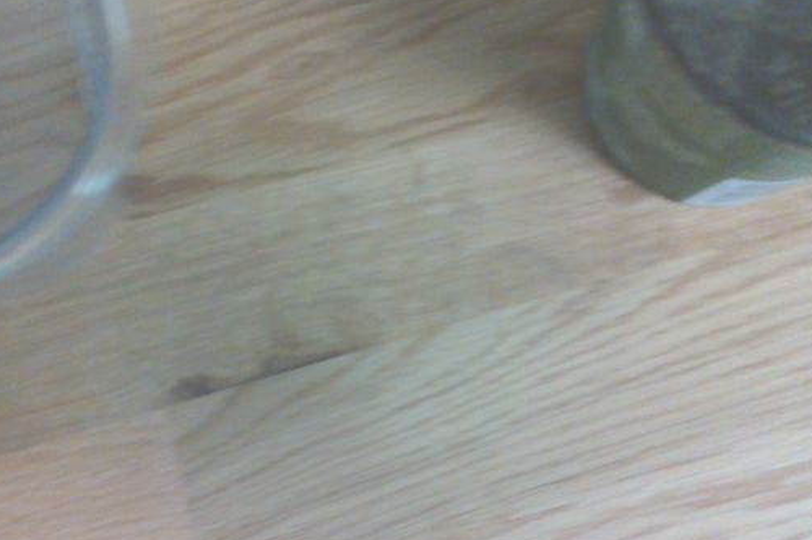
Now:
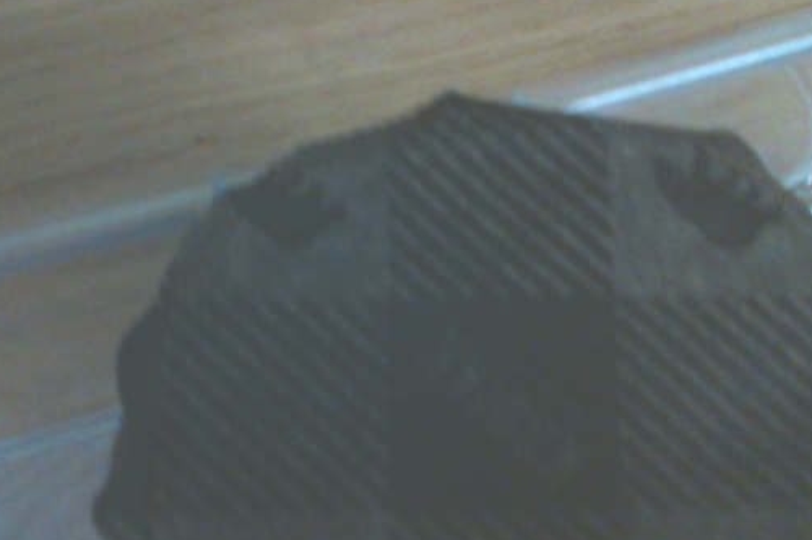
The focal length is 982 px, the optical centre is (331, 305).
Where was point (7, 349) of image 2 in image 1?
out of view
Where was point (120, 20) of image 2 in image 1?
out of view
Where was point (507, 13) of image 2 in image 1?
out of view
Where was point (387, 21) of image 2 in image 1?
out of view
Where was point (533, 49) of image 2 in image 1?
out of view
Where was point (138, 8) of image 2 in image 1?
out of view
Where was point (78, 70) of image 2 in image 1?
out of view
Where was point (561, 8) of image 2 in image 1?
out of view
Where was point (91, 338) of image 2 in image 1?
out of view
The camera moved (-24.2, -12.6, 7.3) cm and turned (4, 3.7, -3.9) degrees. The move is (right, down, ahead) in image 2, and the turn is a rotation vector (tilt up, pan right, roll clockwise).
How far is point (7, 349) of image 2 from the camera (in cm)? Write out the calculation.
Same point in image 1: out of view, so can't triangulate
Estimated depth ≈ 20.3 cm
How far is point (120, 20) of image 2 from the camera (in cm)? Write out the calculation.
Same point in image 1: out of view, so can't triangulate
Estimated depth ≈ 21.5 cm
